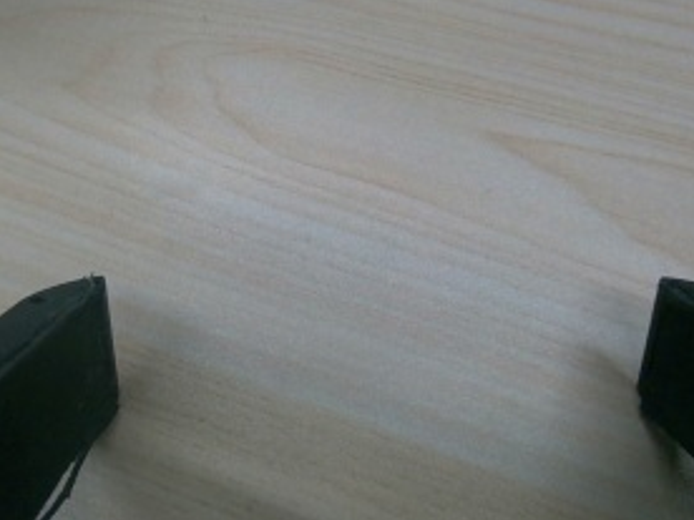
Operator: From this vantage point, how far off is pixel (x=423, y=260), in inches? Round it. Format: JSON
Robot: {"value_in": 4}
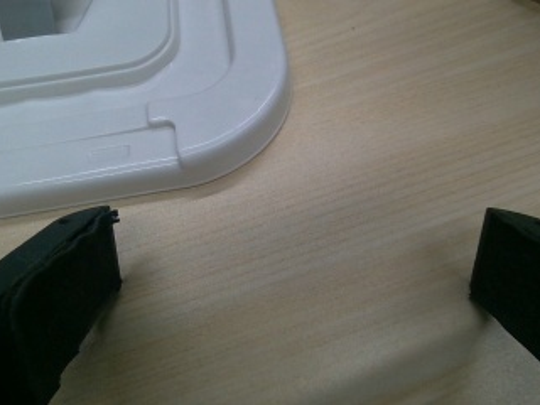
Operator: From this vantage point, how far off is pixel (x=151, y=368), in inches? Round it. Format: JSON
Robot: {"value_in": 4}
